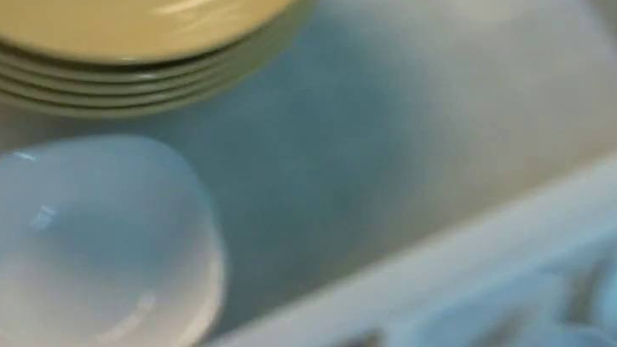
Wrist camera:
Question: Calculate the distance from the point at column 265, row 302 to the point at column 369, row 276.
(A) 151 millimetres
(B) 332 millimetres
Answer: A

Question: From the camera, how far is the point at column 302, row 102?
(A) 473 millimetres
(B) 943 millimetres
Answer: A

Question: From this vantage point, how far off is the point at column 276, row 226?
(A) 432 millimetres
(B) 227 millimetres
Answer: A

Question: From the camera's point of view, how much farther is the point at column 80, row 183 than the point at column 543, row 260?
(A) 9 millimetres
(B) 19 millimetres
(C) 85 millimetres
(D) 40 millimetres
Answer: C

